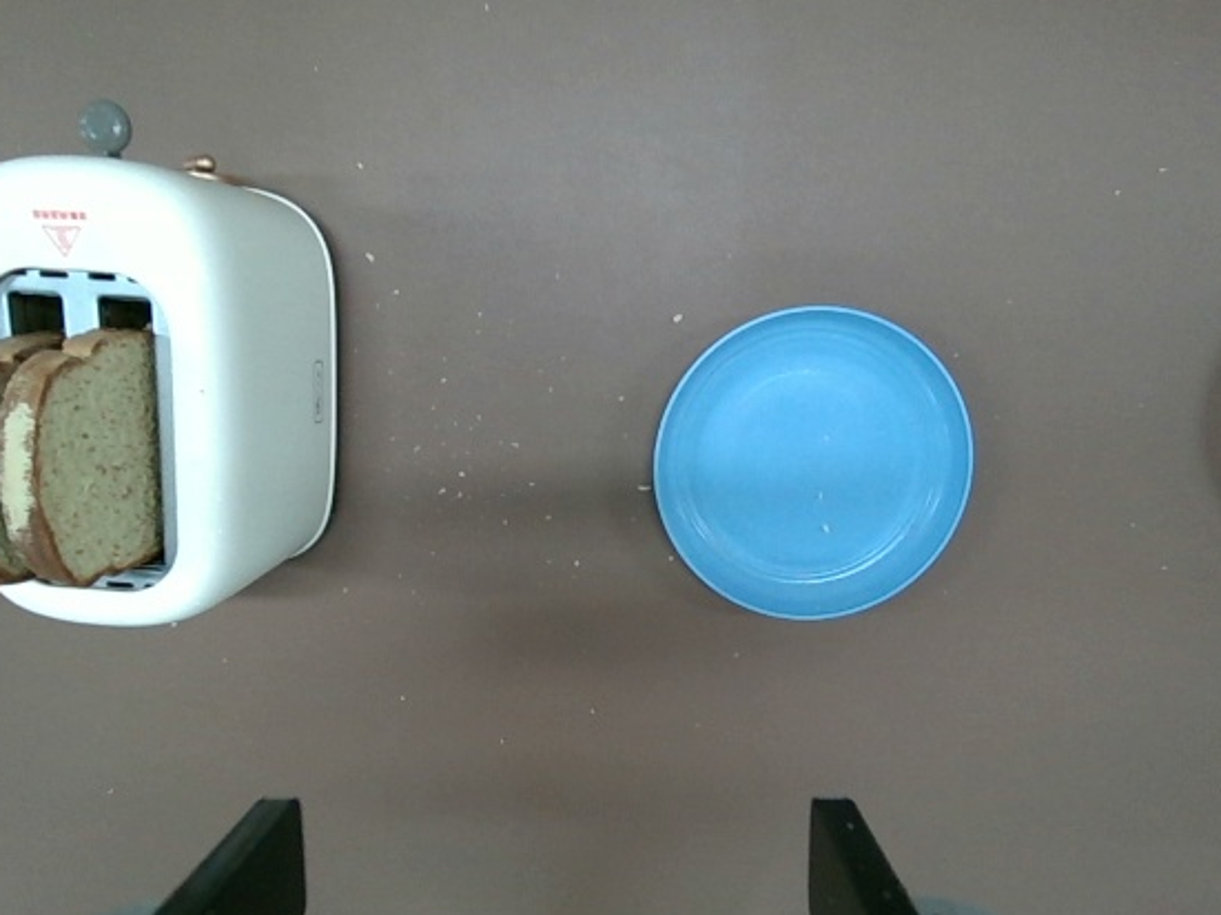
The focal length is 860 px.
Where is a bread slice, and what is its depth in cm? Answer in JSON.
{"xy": [78, 430], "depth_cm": 35.7}
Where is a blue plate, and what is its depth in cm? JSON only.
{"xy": [816, 435], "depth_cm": 54.7}
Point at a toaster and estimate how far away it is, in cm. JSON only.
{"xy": [63, 242], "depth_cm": 37.9}
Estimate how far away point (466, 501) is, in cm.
56.7
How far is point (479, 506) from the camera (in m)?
0.57
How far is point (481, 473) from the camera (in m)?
0.56
